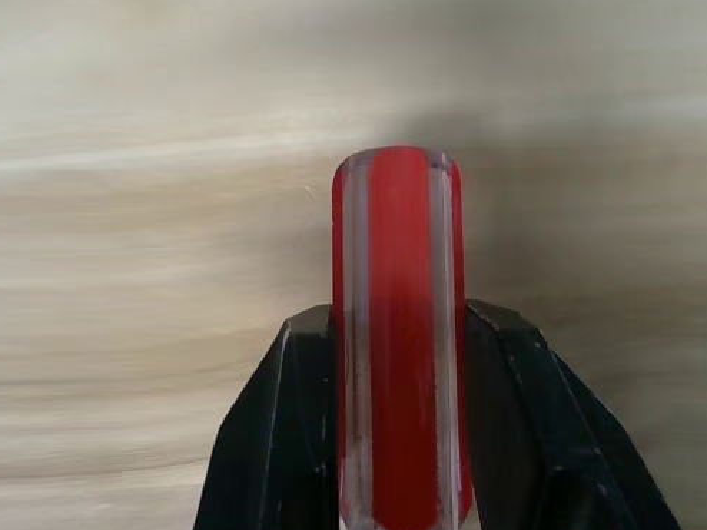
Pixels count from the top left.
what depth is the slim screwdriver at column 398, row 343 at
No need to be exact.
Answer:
4 inches.
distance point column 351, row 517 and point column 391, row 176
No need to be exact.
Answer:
2 inches.
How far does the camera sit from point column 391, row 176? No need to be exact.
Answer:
4 inches.
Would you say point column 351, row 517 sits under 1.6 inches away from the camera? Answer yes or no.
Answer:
No.
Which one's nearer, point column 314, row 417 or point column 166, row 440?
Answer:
Point column 314, row 417.
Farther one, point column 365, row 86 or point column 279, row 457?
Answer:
Point column 365, row 86.
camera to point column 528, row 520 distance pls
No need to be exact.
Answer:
3 inches.
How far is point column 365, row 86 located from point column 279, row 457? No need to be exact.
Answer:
4 inches.
